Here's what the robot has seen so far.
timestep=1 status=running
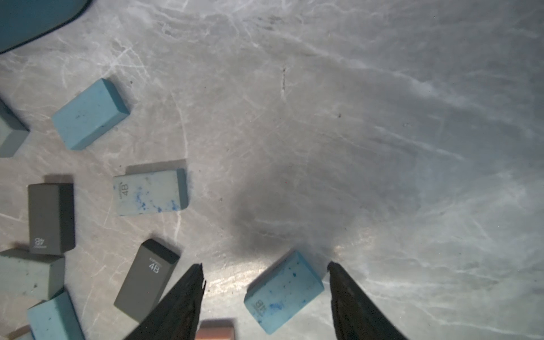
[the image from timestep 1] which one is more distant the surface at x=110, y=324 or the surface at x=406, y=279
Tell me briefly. That would be the surface at x=110, y=324.
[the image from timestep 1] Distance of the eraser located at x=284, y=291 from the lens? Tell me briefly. Roughly 4.3 in.
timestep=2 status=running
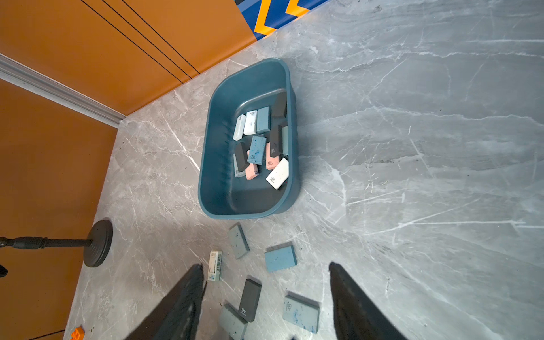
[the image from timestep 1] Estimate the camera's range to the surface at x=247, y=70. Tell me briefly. Estimated at 4.9 in.
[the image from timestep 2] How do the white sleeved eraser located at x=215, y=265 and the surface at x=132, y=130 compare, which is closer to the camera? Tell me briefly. Pretty sure it's the white sleeved eraser located at x=215, y=265.
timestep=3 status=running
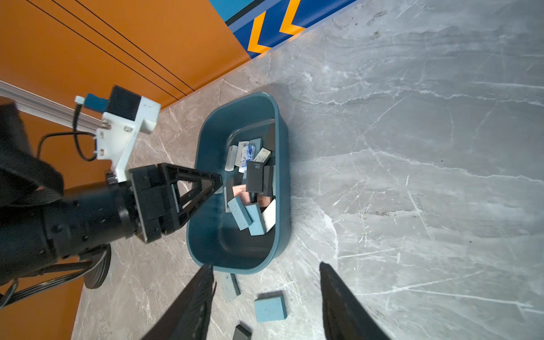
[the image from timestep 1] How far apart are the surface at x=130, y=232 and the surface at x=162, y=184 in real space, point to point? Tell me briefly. 1.8 in or so.
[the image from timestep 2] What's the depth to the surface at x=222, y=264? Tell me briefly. About 12.8 in.
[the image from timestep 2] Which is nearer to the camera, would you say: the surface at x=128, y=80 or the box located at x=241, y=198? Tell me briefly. the box located at x=241, y=198
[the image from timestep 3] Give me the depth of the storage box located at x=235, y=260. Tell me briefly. 11.0 in or so.
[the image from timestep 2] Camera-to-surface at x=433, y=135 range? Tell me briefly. Roughly 9.2 in from the viewpoint.
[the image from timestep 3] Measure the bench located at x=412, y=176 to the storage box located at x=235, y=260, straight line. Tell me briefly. 10.0 in or so.
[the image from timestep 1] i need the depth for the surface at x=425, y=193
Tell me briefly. The depth is 4.5 in.
